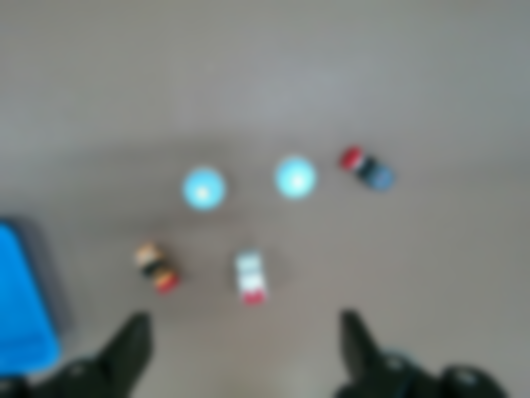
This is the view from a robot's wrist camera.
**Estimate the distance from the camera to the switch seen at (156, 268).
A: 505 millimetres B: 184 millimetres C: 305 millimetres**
A: 505 millimetres

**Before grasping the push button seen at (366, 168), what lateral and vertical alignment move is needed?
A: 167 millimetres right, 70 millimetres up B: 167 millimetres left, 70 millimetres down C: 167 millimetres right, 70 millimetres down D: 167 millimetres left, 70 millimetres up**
A: 167 millimetres right, 70 millimetres up

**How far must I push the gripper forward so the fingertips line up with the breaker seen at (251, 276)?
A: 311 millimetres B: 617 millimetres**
A: 311 millimetres

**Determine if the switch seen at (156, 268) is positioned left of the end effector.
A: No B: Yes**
B: Yes

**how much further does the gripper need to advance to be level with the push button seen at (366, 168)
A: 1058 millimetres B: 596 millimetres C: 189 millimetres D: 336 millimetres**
D: 336 millimetres

